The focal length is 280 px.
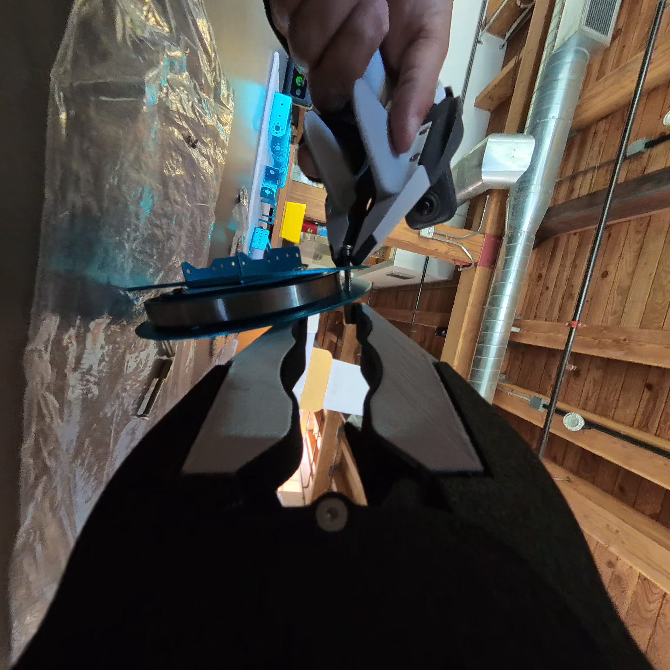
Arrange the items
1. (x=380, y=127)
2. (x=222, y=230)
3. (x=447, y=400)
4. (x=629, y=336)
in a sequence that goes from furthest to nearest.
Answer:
(x=629, y=336) → (x=222, y=230) → (x=380, y=127) → (x=447, y=400)

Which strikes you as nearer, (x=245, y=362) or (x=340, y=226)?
(x=245, y=362)

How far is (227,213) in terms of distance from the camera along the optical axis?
298mm

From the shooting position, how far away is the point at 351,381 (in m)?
1.452

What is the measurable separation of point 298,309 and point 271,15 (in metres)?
0.175

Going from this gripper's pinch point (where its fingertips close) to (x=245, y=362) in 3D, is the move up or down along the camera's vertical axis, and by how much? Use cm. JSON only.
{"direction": "down", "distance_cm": 2.4}

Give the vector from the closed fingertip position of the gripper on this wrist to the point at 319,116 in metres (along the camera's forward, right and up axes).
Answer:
(0.012, -0.008, 0.113)

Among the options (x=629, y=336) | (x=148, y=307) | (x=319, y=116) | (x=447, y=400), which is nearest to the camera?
(x=447, y=400)

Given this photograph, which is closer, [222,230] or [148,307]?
[148,307]

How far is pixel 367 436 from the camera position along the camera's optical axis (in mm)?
72

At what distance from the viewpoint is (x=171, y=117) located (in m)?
0.143

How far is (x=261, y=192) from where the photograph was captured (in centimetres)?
46.5

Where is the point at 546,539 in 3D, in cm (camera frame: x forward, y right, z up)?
(5.2, 3.9, -3.7)

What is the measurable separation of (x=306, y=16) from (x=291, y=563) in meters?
0.205

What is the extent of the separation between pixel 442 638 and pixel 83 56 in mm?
162

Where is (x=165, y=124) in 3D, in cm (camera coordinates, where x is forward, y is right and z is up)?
(13.9, -8.4, 10.4)

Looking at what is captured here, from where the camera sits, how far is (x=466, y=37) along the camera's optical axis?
407.1 cm

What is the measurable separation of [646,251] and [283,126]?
3.035 meters

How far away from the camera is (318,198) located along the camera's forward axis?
2606 mm

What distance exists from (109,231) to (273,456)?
0.366ft

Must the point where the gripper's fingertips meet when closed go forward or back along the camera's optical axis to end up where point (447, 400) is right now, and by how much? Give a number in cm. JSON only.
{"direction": "back", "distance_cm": 7.3}

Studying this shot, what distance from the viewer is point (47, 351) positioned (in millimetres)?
92

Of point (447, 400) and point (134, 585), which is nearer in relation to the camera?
point (134, 585)

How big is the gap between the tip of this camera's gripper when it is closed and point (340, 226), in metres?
0.043

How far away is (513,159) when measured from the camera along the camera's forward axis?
2569 mm

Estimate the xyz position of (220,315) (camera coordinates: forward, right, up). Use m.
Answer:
(0.101, -0.041, 0.007)

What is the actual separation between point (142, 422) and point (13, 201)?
14.3 centimetres
